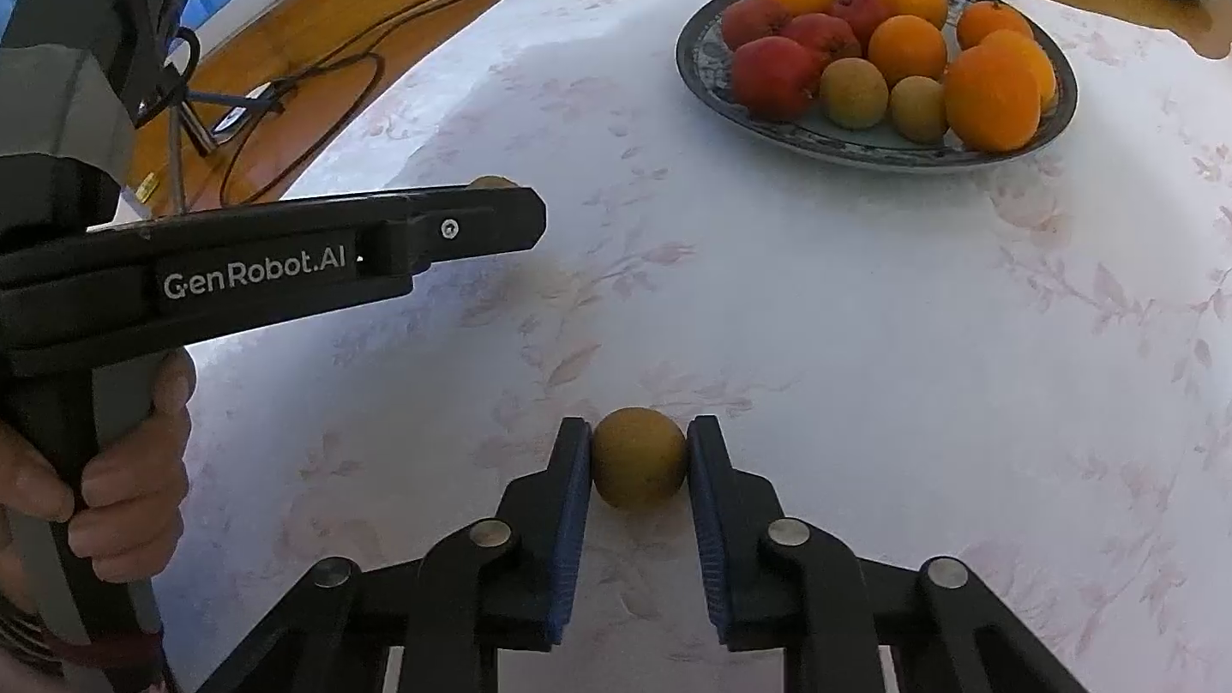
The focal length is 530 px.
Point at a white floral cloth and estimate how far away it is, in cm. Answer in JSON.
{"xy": [1058, 370], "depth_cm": 11.2}
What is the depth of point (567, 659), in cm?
10.5
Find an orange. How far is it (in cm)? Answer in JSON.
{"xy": [905, 44], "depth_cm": 16.3}
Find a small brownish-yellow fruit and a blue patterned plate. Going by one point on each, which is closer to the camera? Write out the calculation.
Small brownish-yellow fruit: pixel (639, 447), depth ~ 11.2 cm
Blue patterned plate: pixel (706, 59), depth ~ 21.4 cm
Depths: 11.2 < 21.4
Answer: small brownish-yellow fruit
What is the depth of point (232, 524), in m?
0.147
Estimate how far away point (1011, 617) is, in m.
0.051
